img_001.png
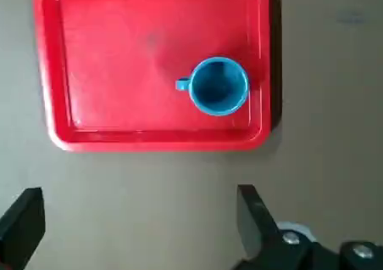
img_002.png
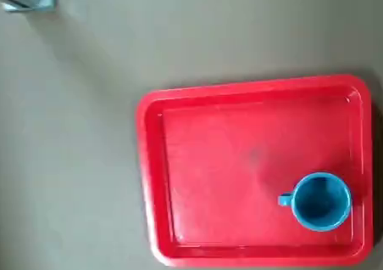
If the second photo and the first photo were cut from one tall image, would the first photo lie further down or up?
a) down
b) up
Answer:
a
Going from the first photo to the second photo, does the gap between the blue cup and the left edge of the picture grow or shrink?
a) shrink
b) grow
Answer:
b
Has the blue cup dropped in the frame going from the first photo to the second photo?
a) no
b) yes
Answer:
b
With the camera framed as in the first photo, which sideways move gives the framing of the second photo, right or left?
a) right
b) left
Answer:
b
